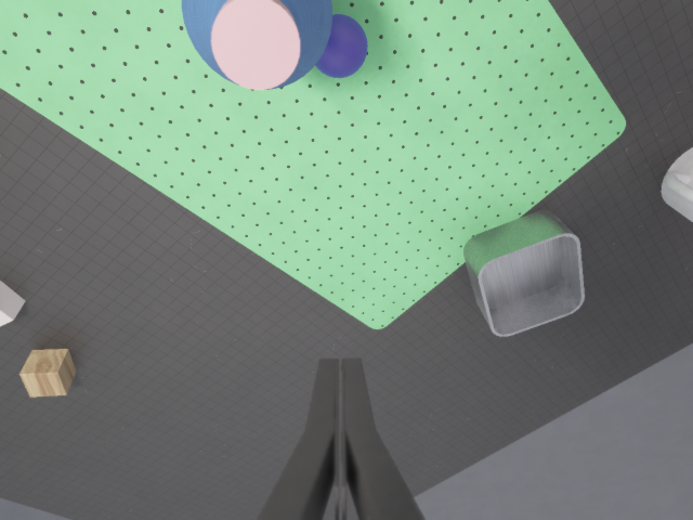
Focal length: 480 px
The distance from the bottle located at <259, 38> to the ball located at <343, 48> is 18.3 centimetres.
From the viewpoint of this photo, the ball located at <343, 48> is 33.0 centimetres away.
The tray located at <525, 274> appears at a camera distance of 52.9 centimetres.
